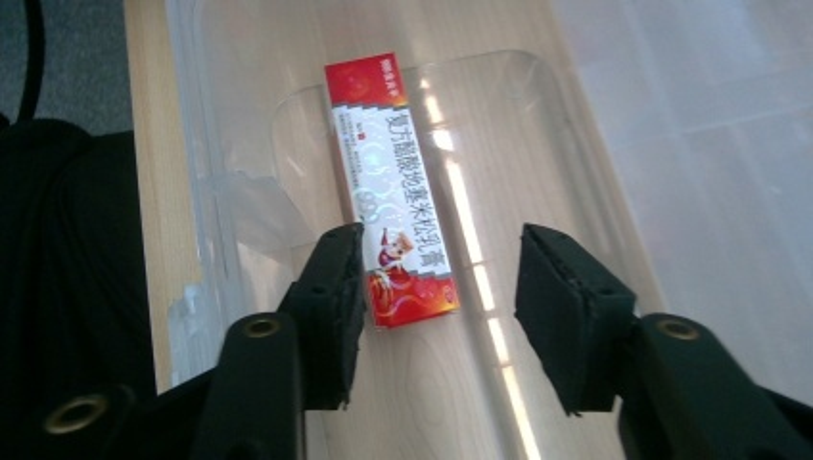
The red-and-white rectangular carton @ x=407, y=269 is roughly 1.5 inches across.
Along the camera's viewing axis, the red-and-white rectangular carton @ x=407, y=269 is 7.6 inches out.
The actual length of the red-and-white rectangular carton @ x=407, y=269 is close to 5.4 inches.
